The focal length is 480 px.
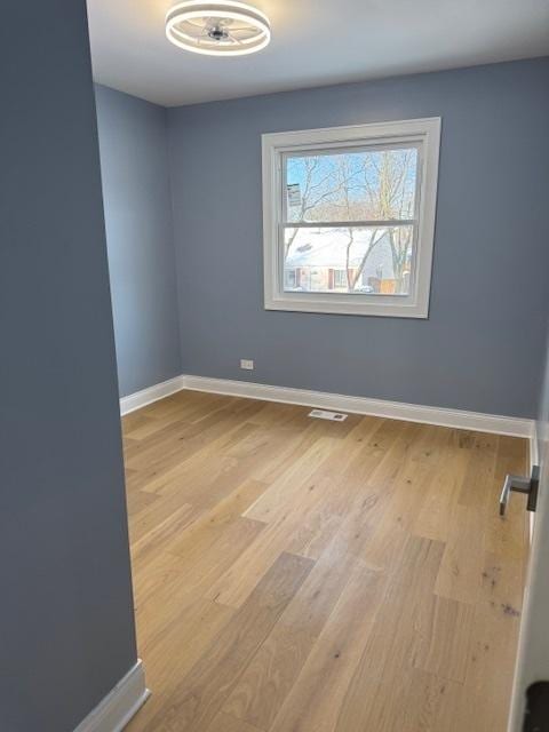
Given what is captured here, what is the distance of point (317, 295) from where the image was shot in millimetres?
3918

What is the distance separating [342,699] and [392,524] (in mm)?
1018

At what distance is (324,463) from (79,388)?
2.12m

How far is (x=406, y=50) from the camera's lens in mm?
2836

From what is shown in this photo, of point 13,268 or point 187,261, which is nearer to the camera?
point 13,268

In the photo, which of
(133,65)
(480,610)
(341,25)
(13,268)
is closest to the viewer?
(13,268)

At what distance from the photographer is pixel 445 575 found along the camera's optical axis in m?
2.03

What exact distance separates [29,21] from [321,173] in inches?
120

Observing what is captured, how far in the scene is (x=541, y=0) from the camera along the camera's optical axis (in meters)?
2.21

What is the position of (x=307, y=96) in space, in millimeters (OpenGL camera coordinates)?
(242, 2003, -3578)

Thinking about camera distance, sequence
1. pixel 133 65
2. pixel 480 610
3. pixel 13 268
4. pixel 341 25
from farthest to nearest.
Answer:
1. pixel 133 65
2. pixel 341 25
3. pixel 480 610
4. pixel 13 268

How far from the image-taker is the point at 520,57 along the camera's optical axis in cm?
294

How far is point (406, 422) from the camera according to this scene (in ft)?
12.2

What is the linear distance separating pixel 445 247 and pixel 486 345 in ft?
2.48

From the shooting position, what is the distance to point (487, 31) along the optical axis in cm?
257

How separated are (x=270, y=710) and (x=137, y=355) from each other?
3071 millimetres

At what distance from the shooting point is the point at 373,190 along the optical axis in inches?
141

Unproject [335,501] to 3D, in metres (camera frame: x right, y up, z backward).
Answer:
(0.33, -0.73, -2.60)

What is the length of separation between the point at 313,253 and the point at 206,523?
93.0 inches

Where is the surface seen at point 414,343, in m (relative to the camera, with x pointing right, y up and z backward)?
(1.06, 0.17, -3.63)

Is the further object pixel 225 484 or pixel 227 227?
pixel 227 227

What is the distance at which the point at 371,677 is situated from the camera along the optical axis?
1550mm

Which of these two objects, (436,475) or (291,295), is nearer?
(436,475)
